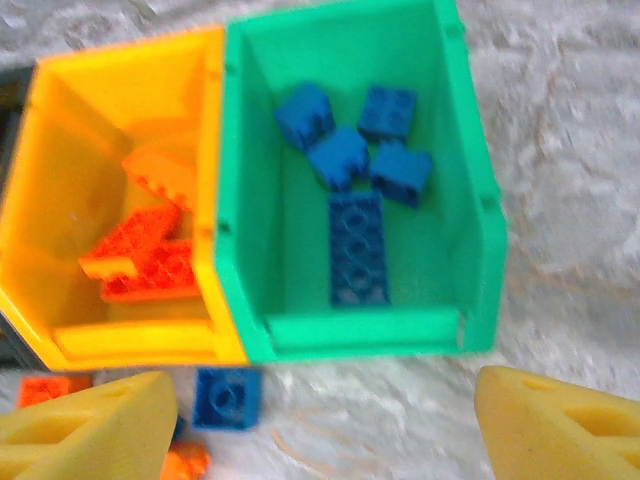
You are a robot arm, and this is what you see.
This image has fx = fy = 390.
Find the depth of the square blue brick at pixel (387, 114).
It's roughly 23.9 cm from the lens.

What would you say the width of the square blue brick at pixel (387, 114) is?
Something like 3.1 cm.

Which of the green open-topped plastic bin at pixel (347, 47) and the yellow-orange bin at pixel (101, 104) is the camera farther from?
The more distant is the yellow-orange bin.

